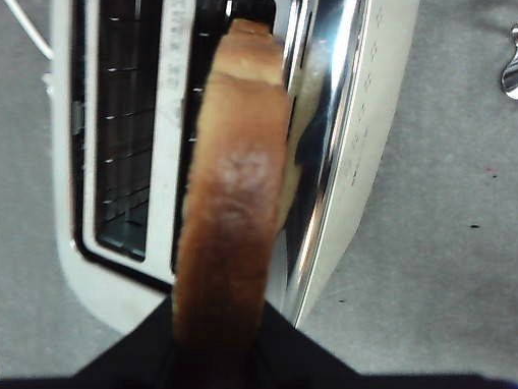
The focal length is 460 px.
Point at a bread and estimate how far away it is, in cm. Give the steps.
Pixel: (239, 156)
Edges: (188, 180), (278, 193)
Span in the image = √((278 − 188)² + (193 − 180)²) = 91 px
Real span ≈ 1.6 cm
Distance from the camera = focal length × real span / span in the image = 460 × 1.6 / 91 = 8.1 cm
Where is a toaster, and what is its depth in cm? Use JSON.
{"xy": [117, 88], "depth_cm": 24.1}
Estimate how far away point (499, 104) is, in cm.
30.7
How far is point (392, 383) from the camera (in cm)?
5.6
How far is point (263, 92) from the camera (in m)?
0.08
